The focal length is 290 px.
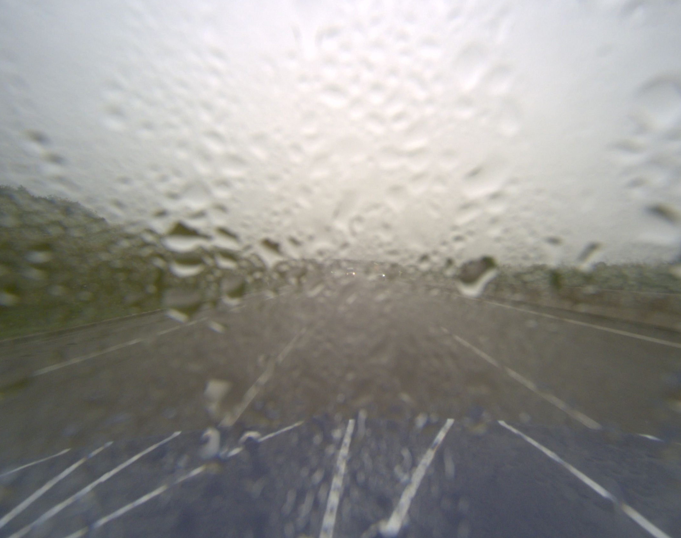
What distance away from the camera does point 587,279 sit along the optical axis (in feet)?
30.9

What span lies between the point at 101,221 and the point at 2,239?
79.8 ft

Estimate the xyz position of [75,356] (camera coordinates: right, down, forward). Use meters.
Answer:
(-5.70, 1.88, 6.51)

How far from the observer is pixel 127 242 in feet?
102

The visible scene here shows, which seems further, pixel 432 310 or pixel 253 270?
pixel 253 270

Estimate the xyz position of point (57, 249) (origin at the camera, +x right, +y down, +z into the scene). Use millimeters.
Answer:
(-15023, -1043, 16236)

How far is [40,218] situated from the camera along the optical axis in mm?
25683

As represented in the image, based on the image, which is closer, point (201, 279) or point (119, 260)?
point (119, 260)

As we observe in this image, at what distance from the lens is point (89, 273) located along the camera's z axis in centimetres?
1482

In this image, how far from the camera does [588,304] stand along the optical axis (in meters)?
8.53

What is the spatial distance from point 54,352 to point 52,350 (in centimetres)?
50

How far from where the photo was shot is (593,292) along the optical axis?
29.2 ft

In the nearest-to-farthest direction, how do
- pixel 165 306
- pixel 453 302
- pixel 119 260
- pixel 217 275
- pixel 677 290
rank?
pixel 677 290 → pixel 453 302 → pixel 165 306 → pixel 119 260 → pixel 217 275

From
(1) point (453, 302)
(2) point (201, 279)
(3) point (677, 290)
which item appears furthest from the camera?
(2) point (201, 279)

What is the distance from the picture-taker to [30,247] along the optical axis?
15.0 meters

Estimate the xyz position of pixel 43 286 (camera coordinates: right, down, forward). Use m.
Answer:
(-12.46, 0.74, 12.82)

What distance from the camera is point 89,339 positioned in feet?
26.9

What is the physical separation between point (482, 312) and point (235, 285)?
24.6 meters

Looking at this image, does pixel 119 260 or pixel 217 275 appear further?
pixel 217 275

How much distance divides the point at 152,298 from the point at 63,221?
692 inches

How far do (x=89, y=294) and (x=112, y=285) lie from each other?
205cm

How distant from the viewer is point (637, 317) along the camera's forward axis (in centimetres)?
703

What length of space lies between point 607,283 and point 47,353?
14.7 meters
